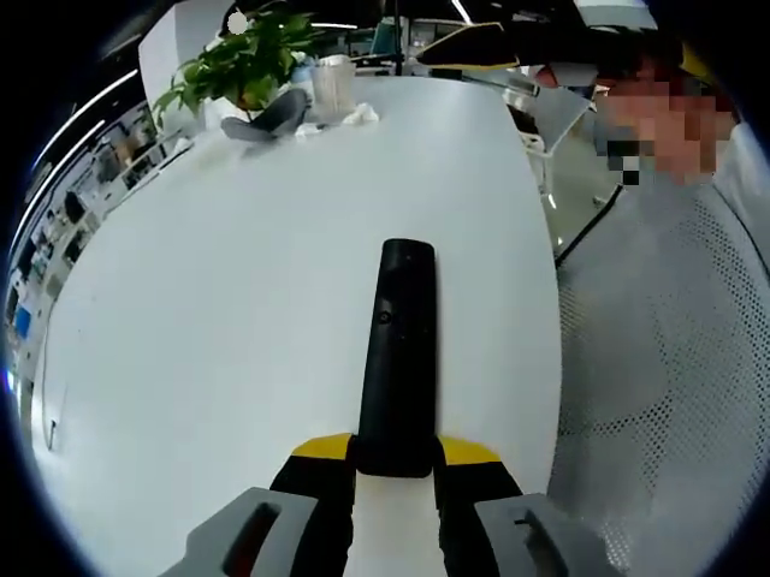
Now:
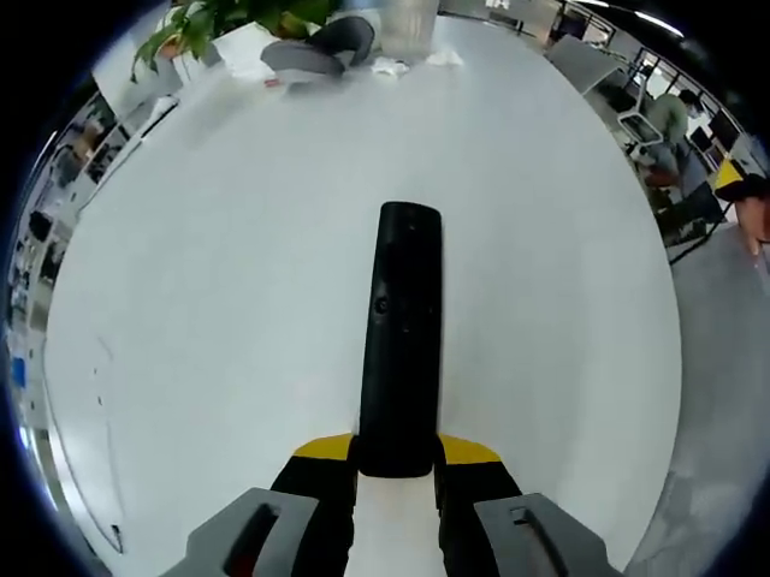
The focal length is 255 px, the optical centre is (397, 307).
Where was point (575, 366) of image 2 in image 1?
[289, 341]
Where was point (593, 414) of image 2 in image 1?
[301, 402]
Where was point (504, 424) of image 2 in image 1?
[213, 368]
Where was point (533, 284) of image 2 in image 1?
[280, 271]
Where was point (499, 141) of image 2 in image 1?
[338, 174]
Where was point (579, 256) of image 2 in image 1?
[349, 250]
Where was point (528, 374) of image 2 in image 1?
[242, 335]
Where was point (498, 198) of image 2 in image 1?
[295, 216]
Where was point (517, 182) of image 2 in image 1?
[324, 201]
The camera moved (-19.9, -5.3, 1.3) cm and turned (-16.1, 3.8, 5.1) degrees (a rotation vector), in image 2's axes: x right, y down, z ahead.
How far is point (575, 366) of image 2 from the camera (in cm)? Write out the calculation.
Match in image 1: (289, 341)
Lens distortion: too large to triangulate
Estimated depth ≈ 13.7 cm
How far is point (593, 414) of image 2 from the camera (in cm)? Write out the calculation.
Match in image 1: (301, 402)
Lens distortion: too large to triangulate
Estimated depth ≈ 12.7 cm
